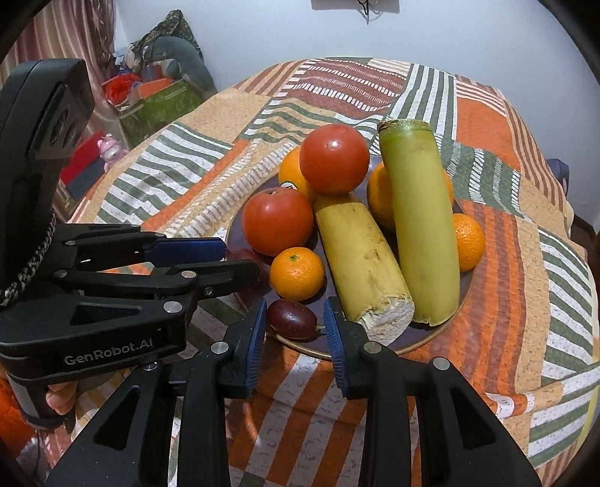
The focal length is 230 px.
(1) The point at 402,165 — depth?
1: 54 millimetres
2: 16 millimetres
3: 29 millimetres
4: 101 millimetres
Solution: 4
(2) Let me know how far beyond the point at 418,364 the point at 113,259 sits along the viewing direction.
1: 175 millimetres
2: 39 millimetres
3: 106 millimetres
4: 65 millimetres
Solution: 2
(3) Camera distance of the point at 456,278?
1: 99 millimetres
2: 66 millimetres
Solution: 1
